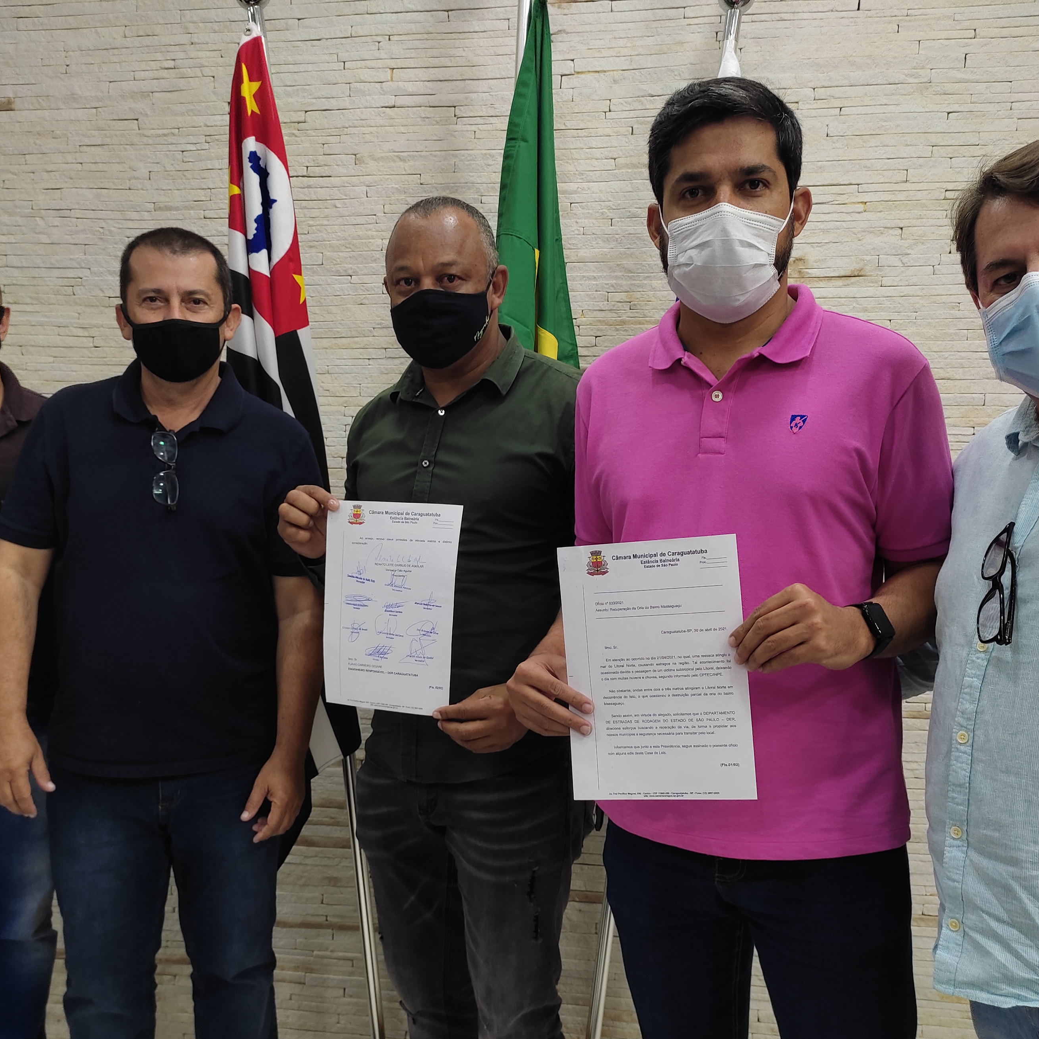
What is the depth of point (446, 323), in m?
1.74
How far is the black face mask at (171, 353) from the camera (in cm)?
184.0
